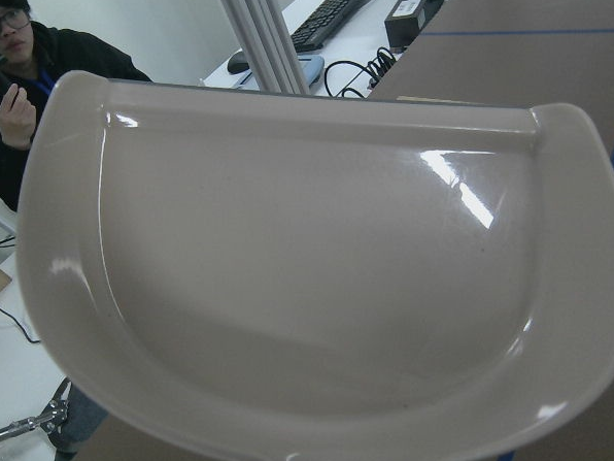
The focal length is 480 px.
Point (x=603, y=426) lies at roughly 362 mm from the camera.
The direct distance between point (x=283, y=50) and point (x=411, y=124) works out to 488 mm.
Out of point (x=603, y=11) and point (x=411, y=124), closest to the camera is point (x=411, y=124).
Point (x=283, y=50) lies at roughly 676 mm from the camera.
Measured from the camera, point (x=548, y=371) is 202 mm away.
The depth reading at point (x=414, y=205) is 223 mm.
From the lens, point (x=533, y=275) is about 226 mm away.
